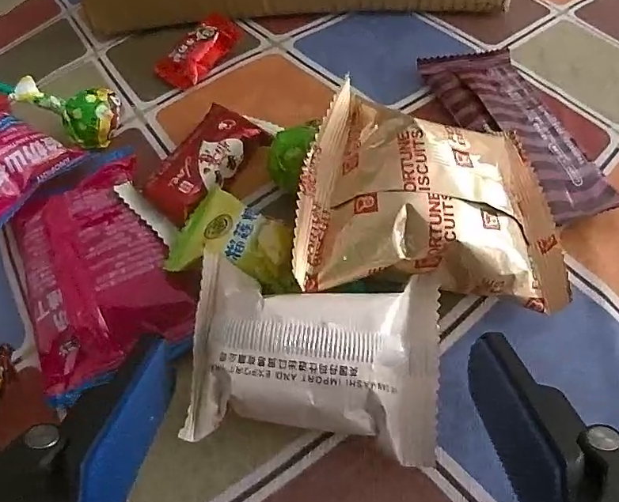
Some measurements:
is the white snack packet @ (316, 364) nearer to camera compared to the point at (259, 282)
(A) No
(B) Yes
B
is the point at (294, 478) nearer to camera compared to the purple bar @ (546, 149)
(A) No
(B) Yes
B
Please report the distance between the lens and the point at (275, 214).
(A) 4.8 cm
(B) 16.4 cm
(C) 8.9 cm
B
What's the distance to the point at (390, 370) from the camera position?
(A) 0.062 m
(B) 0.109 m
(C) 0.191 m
B
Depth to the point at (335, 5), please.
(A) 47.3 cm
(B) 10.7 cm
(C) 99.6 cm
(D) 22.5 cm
D
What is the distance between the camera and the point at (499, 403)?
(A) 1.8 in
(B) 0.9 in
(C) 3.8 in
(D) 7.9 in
C
